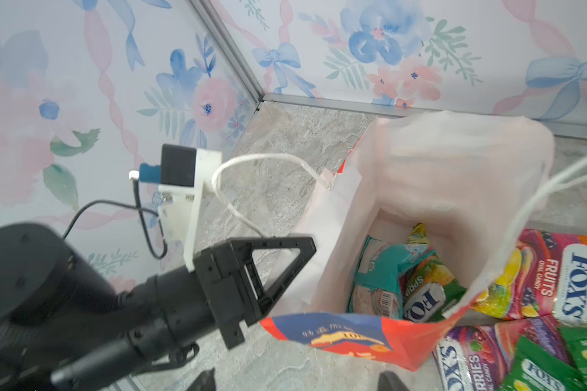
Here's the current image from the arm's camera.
Would nudging the camera rightward bring the teal packet at (387, 261) closer to the middle of the view?
Answer: yes
If this photo were printed as a transparency, would the teal packet at (387, 261) appear on the right or left when viewed face-up?
Answer: right
